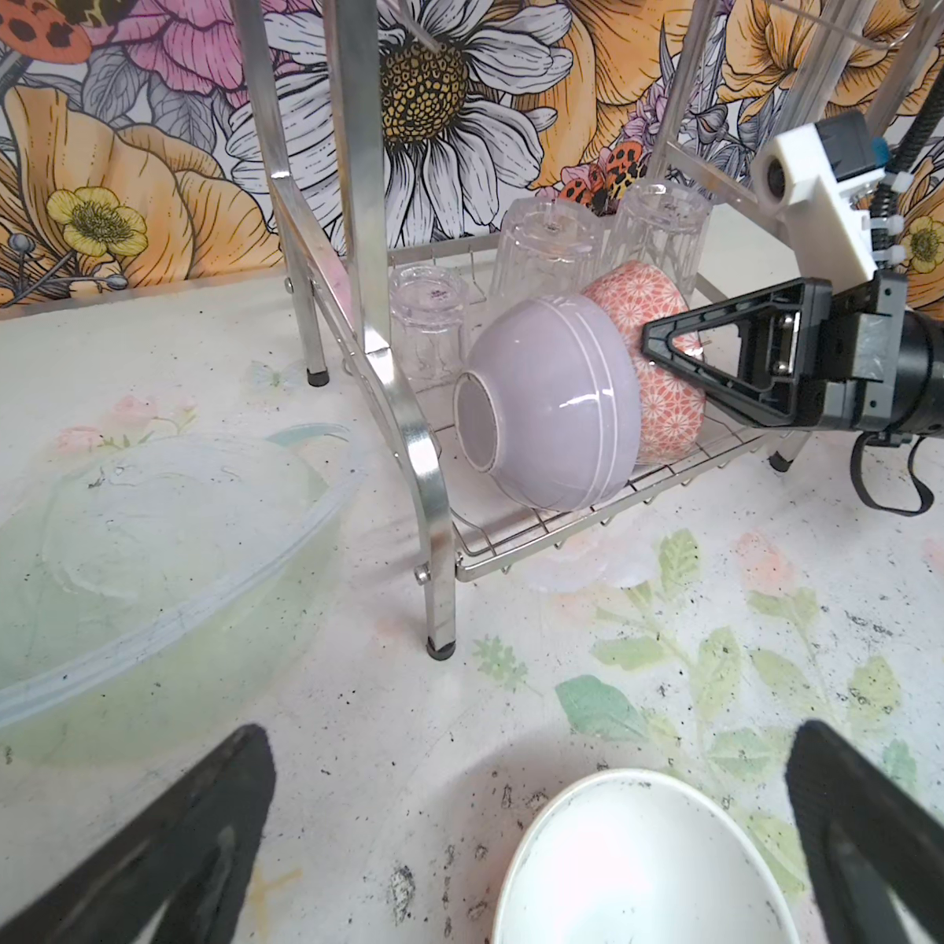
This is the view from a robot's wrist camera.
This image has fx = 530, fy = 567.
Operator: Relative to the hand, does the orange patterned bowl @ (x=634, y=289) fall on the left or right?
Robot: Right, as far as I can tell.
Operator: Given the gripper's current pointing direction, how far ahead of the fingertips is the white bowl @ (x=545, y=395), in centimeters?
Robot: Approximately 17.4 cm.
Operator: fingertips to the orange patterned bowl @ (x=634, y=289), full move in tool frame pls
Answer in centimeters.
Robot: Shift 5.8 cm right, 3.4 cm up and 23.1 cm forward.
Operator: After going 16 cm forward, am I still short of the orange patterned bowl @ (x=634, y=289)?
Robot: yes
